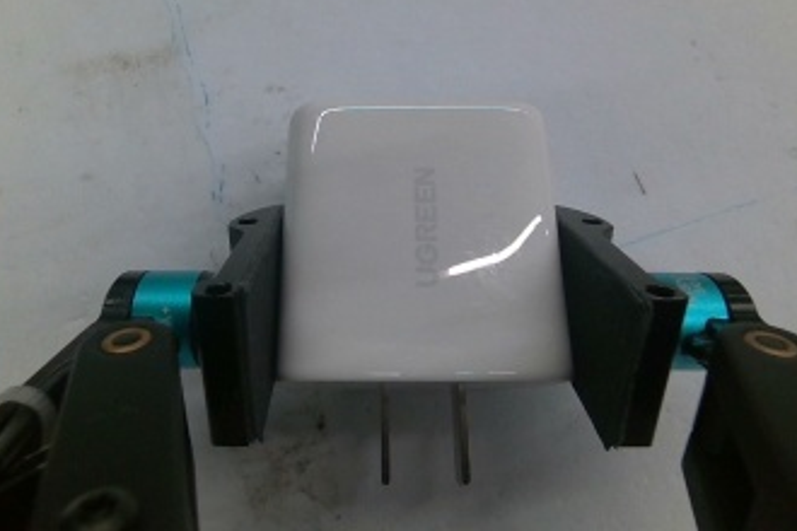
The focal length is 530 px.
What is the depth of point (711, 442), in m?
0.067
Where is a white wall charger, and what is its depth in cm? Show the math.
Pixel: (421, 278)
Edge pixels: (283, 243), (556, 243)
Apparent span = 556 - 283 = 273 px
Physical span ≈ 4.1 cm
Distance = focal length · physical span / apparent span = 530 · 4.1 / 273 = 8.0 cm
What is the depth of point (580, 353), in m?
0.077
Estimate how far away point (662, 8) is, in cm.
13.5
